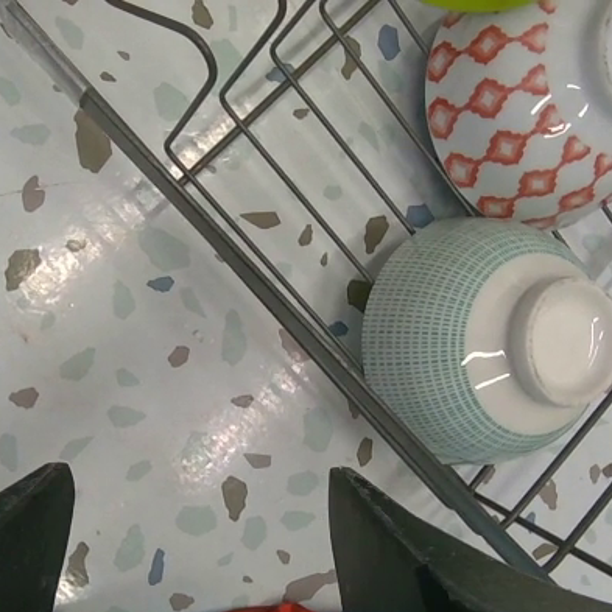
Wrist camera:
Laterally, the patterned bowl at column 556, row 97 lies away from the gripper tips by 13.3 cm to the right.
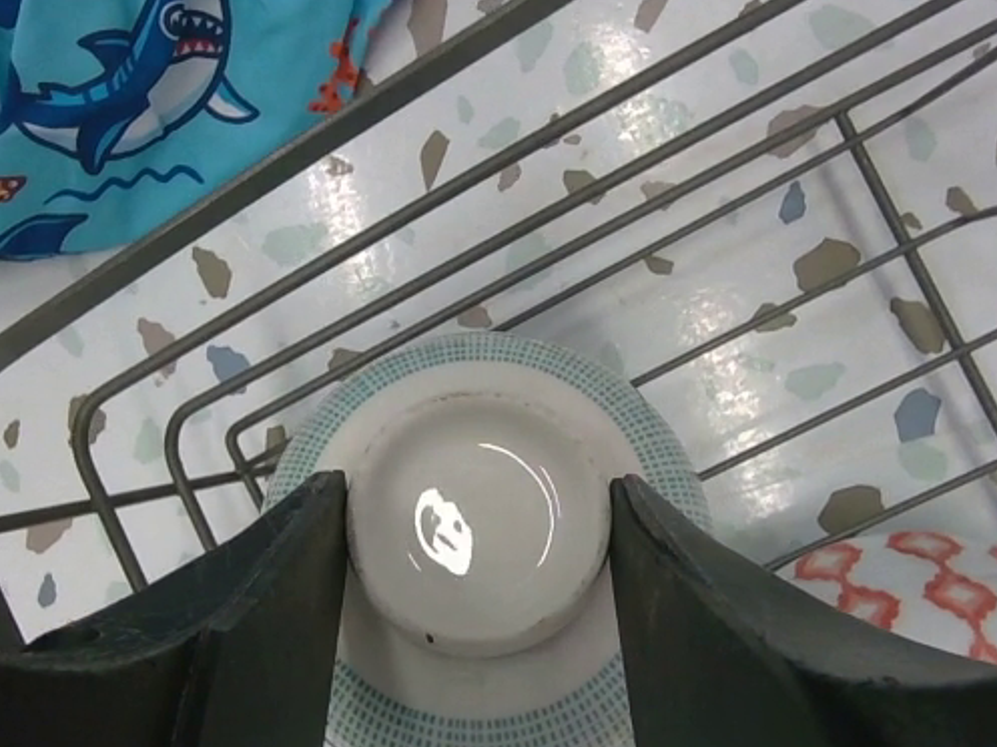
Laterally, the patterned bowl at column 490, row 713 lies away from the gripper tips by 0.2 cm to the right.
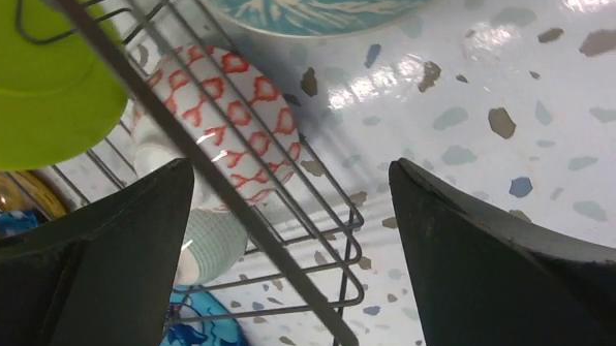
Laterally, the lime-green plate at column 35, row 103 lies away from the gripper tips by 12.4 cm to the left.
